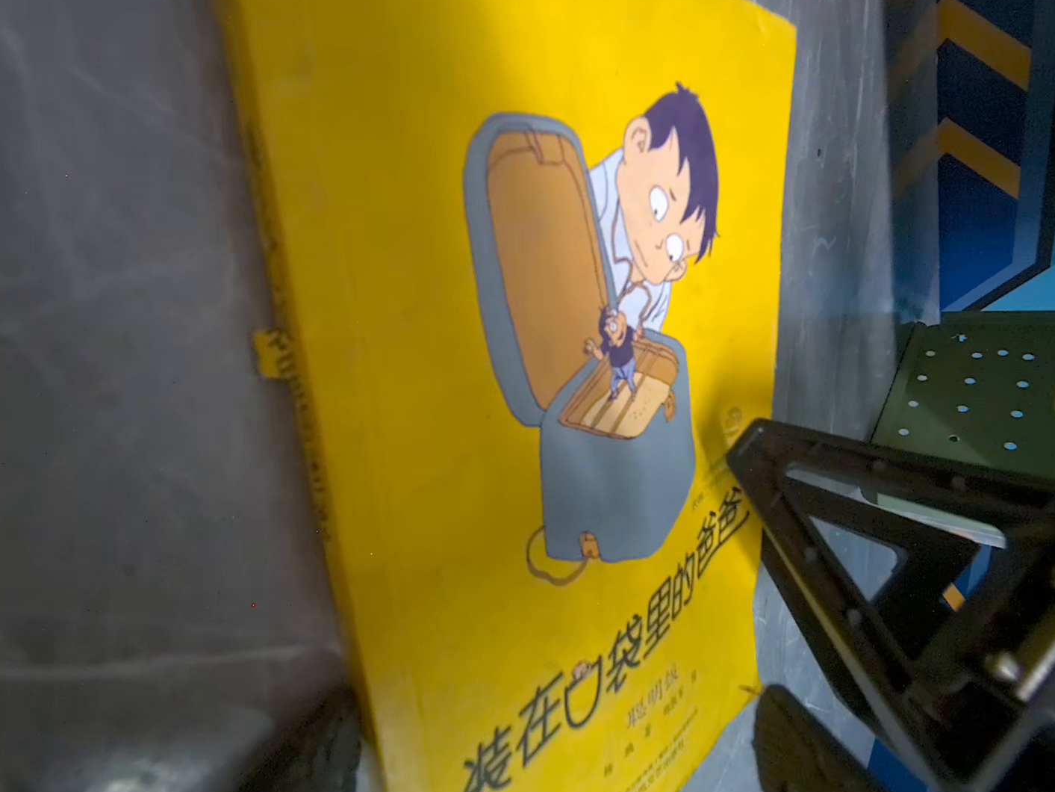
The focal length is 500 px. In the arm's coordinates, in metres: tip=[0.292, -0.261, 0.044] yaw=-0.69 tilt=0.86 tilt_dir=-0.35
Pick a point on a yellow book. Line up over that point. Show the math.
Yellow book: pixel (406, 301)
Going straight down, the gripper lands at: (477, 664)
Error right in the picture ≈ -0.010 m
Error up in the picture ≈ 0.072 m
Picture right, in the arm's axes = (cos(yaw), sin(yaw)) = (cos(-0.69), sin(-0.69)) = (0.771, -0.637)
Picture up, in the arm's axes = (-sin(yaw), cos(yaw)) = (0.637, 0.771)
Move = error right * picture right + error up * picture up = -0.010 * (0.771, -0.637) + 0.072 * (0.637, 0.771) = (0.038, 0.062) m
New position = tip + move = (0.292, -0.261) + (0.038, 0.062) = (0.330, -0.199) m
Distance to move = sqrt(0.038^2 + 0.062^2) = 0.073 m
Lined up before the move (within 0.02 m)? 0.073 >= 0.02, so no
